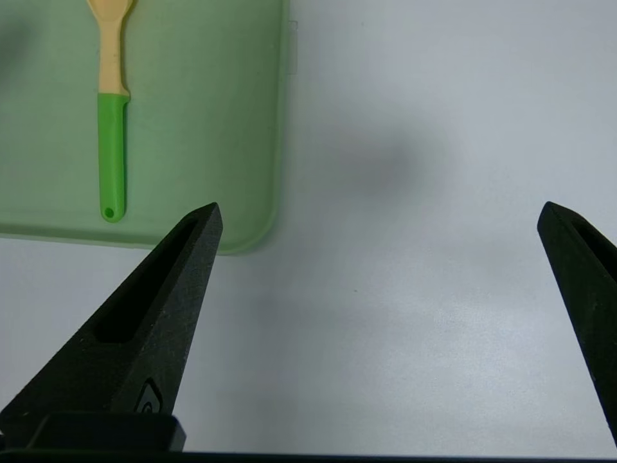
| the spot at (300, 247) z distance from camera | 25.7 cm |
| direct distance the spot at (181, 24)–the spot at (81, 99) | 8.0 cm |
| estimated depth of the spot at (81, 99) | 27.4 cm |
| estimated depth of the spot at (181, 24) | 25.8 cm |
